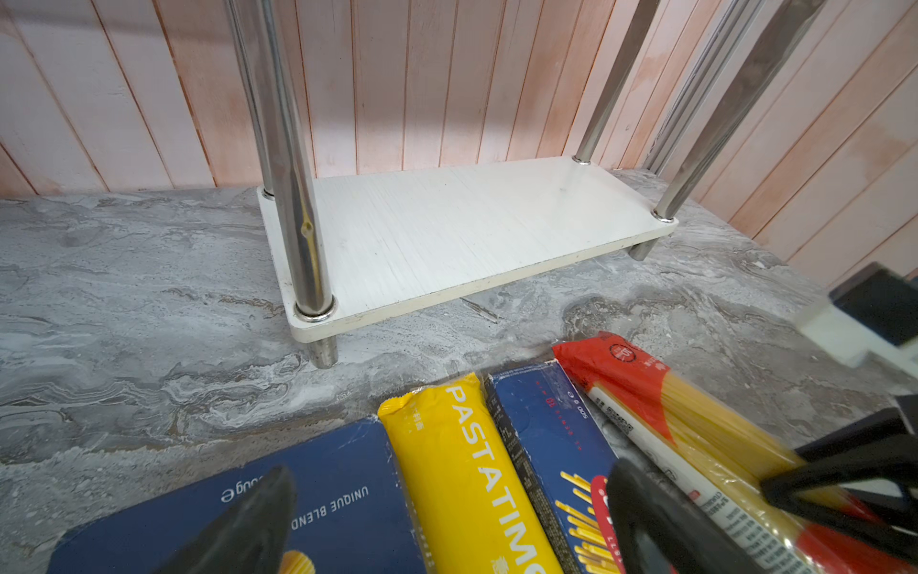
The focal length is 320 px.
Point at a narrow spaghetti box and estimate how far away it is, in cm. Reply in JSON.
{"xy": [562, 457], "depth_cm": 22.5}
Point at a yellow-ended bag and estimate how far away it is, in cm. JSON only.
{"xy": [476, 515], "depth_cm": 20.2}
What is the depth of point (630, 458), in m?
0.274
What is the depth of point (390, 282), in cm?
27.4
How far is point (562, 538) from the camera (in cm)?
20.0
